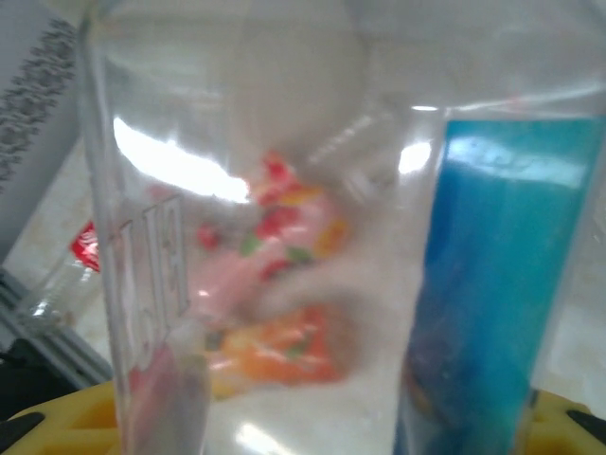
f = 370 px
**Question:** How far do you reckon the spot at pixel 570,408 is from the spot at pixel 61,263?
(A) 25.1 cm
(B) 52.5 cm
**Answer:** (B) 52.5 cm

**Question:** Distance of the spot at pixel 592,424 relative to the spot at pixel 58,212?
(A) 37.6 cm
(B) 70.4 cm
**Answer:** (B) 70.4 cm

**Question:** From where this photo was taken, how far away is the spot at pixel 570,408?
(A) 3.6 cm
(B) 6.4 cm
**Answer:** (B) 6.4 cm

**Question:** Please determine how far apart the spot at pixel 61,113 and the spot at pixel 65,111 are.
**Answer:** 0.9 cm

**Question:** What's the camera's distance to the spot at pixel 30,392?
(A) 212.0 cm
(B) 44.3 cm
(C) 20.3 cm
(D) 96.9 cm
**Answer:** (B) 44.3 cm

